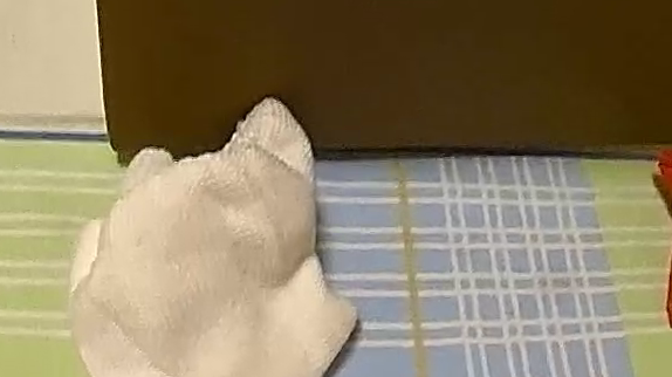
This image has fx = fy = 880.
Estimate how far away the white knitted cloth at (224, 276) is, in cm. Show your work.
True size ≈ 7.4 cm
Opposite edges: (70, 319), (315, 252)
Size in the image = √((315 − 70)² + (319 − 252)²) = 254 px
Depth = focal length × true size / size in the image = 880 × 7.4 / 254 = 25.6 cm
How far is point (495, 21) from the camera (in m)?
0.253
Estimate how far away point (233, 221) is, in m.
0.238
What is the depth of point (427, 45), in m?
0.260
